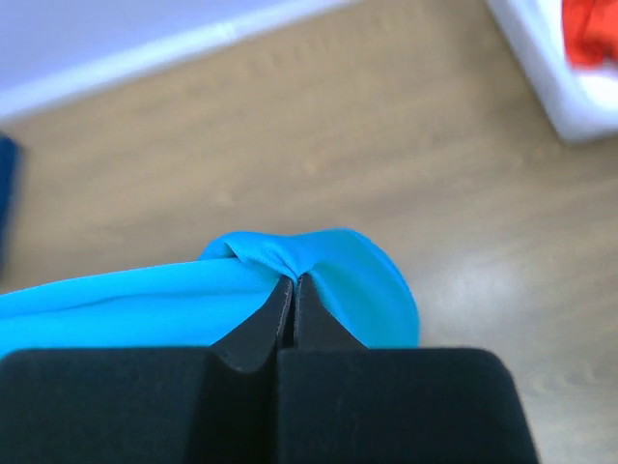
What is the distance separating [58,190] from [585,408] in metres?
0.64

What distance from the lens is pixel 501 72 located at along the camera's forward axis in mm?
434

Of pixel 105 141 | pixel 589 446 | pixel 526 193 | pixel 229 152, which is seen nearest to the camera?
pixel 589 446

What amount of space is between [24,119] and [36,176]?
0.11m

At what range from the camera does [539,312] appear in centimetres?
35.6

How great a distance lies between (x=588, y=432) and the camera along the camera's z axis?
0.32 m

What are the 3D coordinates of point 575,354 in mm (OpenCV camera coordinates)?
(241, 109, 341)

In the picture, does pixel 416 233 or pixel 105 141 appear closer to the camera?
pixel 416 233

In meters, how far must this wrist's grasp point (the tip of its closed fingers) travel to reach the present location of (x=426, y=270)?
0.27

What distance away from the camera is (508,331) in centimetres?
35.6

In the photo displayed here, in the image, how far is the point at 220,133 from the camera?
47.9 cm

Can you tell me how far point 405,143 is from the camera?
43.0cm

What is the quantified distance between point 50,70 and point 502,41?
24.47 inches

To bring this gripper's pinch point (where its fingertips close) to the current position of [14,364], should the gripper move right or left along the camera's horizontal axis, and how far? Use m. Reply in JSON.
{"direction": "left", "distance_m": 0.021}

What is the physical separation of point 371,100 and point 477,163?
145 millimetres

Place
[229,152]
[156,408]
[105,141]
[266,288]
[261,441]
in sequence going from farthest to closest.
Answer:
1. [105,141]
2. [229,152]
3. [266,288]
4. [261,441]
5. [156,408]

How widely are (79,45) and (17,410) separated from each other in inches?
25.27

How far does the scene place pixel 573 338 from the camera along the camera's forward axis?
344mm

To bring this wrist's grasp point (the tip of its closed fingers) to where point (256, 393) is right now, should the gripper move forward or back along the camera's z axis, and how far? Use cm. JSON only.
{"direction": "back", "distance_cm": 10.1}

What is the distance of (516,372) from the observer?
345mm

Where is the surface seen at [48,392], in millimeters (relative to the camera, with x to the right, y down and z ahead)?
(-22, 14, 32)

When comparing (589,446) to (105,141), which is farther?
(105,141)

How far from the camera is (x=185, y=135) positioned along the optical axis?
0.49 metres

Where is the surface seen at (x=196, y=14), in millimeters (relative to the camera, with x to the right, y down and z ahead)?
(-158, -301, 516)

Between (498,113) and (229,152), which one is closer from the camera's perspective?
(498,113)

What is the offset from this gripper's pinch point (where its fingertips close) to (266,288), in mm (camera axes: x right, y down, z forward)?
(-13, 2, 6)
